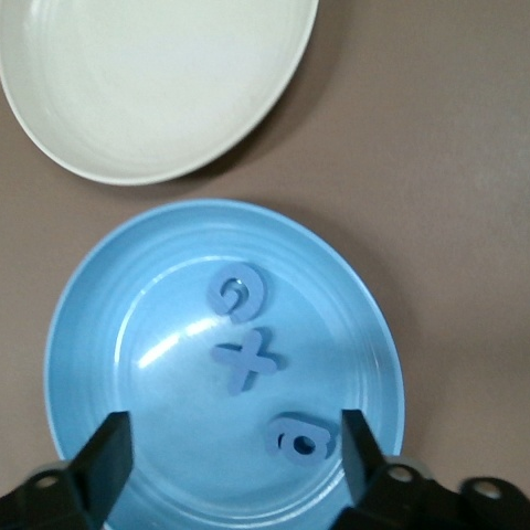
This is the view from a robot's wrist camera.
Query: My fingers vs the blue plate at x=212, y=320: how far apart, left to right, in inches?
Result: Left: 0.7 inches.
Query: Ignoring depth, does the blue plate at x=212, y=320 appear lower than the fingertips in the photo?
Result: No.
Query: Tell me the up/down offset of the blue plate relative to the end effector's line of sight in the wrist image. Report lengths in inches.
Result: Up: 0.8 inches.
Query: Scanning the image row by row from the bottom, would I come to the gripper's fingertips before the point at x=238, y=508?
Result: No.
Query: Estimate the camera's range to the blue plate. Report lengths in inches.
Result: 9.6 inches.
